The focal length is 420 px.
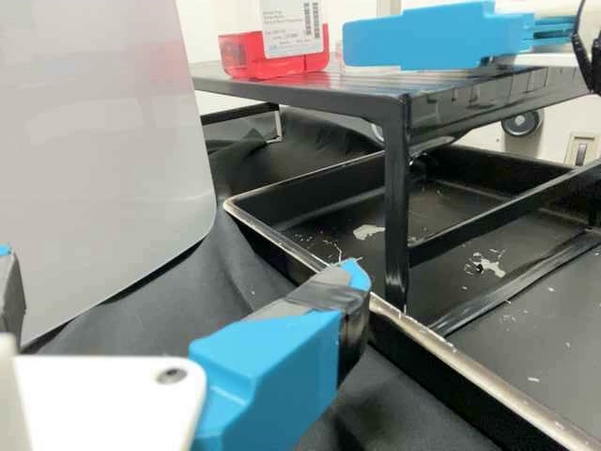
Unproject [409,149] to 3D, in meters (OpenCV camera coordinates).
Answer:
(0.051, -0.035, 0.191)

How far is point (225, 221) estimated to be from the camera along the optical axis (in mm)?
370

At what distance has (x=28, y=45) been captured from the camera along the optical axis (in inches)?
9.91

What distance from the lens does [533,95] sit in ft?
0.756

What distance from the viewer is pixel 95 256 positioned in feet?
1.014

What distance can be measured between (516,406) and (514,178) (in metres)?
0.306

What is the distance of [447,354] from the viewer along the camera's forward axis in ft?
0.626

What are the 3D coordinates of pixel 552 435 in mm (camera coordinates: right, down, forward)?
(91, 75, 153)

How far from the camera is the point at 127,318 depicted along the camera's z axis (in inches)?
12.05

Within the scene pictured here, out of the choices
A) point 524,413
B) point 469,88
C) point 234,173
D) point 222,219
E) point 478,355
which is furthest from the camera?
point 234,173

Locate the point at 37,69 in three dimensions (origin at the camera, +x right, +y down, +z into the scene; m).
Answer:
(-0.157, -0.095, 0.257)

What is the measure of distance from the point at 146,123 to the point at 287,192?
145 mm

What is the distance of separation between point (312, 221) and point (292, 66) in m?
0.159

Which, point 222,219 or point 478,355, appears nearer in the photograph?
point 478,355

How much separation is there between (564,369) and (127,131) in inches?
12.45

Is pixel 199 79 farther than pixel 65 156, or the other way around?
pixel 199 79

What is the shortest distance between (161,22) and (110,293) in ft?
0.683

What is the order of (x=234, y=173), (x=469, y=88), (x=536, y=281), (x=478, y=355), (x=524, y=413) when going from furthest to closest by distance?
(x=234, y=173) > (x=536, y=281) > (x=478, y=355) > (x=469, y=88) > (x=524, y=413)

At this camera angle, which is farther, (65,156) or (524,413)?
(65,156)

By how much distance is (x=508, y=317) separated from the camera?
0.890ft

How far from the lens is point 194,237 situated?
38.0 centimetres

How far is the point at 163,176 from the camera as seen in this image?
1.120 feet

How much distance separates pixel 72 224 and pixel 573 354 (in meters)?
0.322
